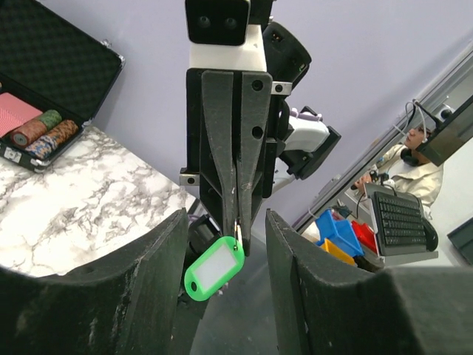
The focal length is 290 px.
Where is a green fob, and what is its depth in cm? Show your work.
Pixel: (222, 260)
Edges: (201, 255), (226, 282)
Apparent size = √((226 - 201)² + (282 - 255)²) = 37 px
Real size ≈ 2.2 cm
Depth = focal length · real size / apparent size = 290 · 2.2 / 37 = 17.2 cm
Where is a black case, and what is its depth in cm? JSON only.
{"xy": [55, 66], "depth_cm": 73.9}
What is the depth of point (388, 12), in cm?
65.8
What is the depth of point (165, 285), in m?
0.105
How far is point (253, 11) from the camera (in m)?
0.195
